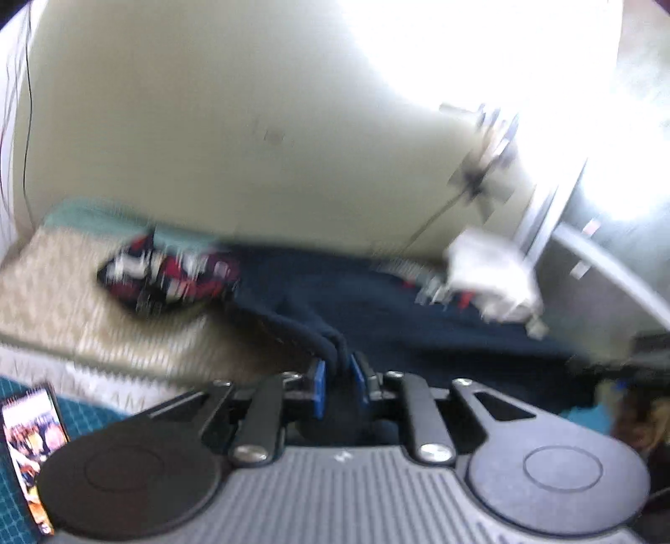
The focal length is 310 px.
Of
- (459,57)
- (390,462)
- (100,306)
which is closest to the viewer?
(390,462)

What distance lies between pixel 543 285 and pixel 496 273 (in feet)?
0.929

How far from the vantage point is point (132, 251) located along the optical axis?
36.4 centimetres

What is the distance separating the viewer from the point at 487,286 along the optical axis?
0.596 meters

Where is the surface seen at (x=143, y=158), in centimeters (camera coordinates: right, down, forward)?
(-35.5, -23.9, 44.4)

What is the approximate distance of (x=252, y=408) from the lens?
7.9 centimetres

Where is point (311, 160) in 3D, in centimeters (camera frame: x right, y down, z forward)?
(-5.6, -25.1, 56.6)

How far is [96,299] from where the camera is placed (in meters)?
0.303

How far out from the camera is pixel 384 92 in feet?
1.714

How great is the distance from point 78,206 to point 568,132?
1.224m

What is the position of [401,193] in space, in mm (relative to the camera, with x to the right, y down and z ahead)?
(138, -221, 673)

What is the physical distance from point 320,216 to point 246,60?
358 mm

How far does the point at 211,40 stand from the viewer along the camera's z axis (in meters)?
0.365

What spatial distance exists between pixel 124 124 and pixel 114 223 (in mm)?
183

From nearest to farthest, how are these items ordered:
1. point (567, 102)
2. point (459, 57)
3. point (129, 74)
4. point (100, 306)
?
point (100, 306), point (129, 74), point (459, 57), point (567, 102)

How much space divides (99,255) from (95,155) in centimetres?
21.2

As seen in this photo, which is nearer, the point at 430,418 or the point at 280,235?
the point at 430,418

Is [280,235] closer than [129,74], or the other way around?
[129,74]

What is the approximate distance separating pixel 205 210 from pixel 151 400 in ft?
1.348

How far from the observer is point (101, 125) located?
0.372 metres

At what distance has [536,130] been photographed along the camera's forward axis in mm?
679

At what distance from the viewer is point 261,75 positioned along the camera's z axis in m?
0.437

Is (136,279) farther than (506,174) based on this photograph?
No
